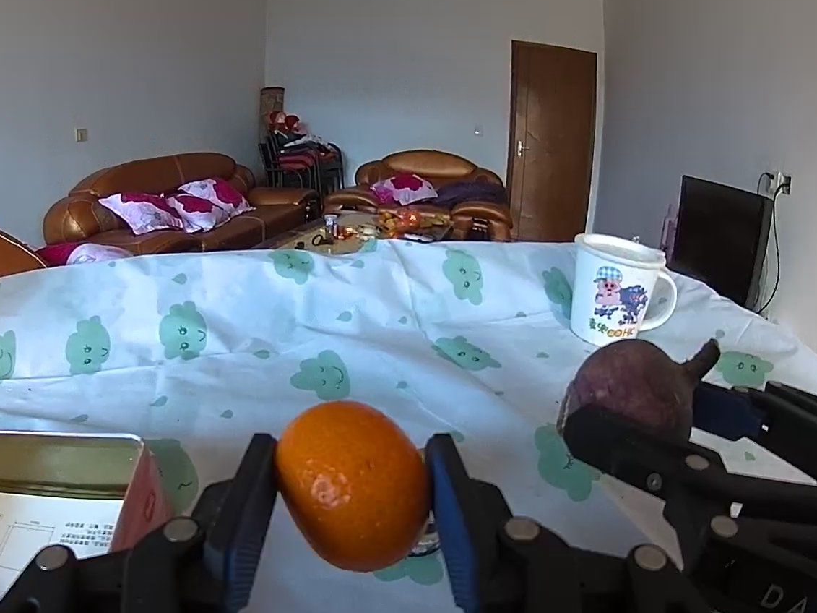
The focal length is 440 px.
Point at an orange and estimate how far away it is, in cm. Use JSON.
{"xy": [354, 480], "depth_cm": 9.7}
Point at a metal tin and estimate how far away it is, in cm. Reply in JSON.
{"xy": [32, 464], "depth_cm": 19.0}
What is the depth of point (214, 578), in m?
0.07
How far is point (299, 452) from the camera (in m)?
0.10
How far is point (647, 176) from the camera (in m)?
2.66
